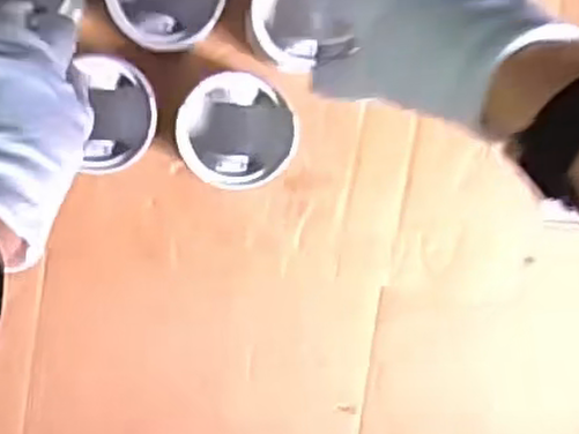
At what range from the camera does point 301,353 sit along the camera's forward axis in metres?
0.715

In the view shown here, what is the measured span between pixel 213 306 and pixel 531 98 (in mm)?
416

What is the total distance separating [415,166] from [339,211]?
0.073 metres

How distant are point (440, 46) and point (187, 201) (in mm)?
347

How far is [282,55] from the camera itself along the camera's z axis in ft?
1.923

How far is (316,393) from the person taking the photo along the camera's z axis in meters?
0.719

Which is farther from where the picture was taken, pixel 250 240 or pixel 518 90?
pixel 250 240

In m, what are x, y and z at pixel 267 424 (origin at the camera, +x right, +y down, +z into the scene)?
(-0.020, 0.175, 0.723)

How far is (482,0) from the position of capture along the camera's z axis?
1.181 ft

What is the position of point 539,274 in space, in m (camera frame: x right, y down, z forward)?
(0.204, 0.045, 0.705)

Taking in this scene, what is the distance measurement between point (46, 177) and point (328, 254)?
0.356 m

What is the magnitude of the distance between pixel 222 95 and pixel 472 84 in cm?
27.6

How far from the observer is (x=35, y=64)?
0.385 meters

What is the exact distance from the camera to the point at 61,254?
2.158 feet

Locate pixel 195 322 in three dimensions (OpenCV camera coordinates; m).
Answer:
(-0.080, 0.088, 0.702)

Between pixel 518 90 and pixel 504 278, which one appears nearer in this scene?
pixel 518 90

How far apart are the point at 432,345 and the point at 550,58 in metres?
0.444

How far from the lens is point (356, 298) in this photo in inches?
27.63

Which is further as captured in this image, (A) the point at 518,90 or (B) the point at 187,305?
(B) the point at 187,305

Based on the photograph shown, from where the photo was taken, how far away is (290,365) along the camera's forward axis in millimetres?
716

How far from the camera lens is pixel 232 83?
1.942 feet
